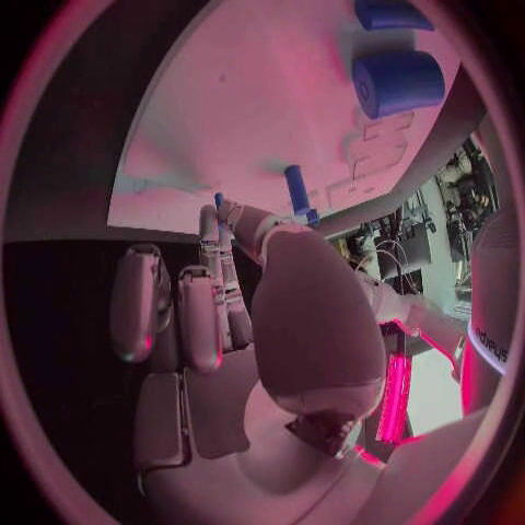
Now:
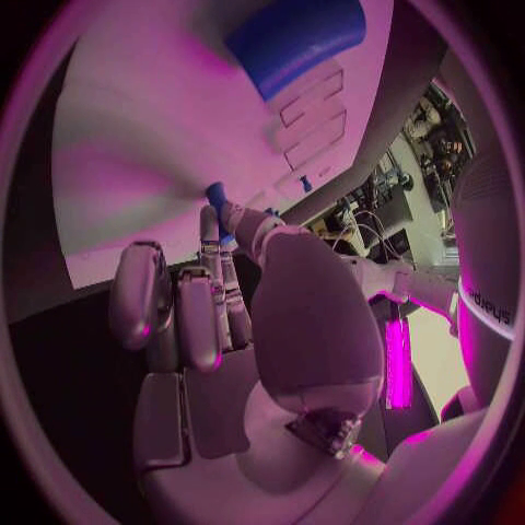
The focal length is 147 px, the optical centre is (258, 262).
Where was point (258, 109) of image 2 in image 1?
[348, 119]
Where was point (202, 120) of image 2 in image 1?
[310, 107]
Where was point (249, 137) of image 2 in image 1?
[332, 138]
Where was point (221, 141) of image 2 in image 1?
[312, 131]
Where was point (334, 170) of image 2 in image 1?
[375, 191]
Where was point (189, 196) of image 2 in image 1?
[264, 169]
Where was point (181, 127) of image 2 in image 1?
[293, 103]
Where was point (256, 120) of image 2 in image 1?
[342, 126]
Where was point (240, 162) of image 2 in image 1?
[315, 156]
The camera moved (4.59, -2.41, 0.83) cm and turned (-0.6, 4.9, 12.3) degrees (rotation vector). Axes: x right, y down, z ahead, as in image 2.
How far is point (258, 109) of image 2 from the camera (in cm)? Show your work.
Match in image 1: (348, 119)
Lens distortion: too large to triangulate
Estimated depth ≈ 8.5 cm
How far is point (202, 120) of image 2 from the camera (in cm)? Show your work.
Match in image 1: (310, 107)
Lens distortion: too large to triangulate
Estimated depth ≈ 7.3 cm
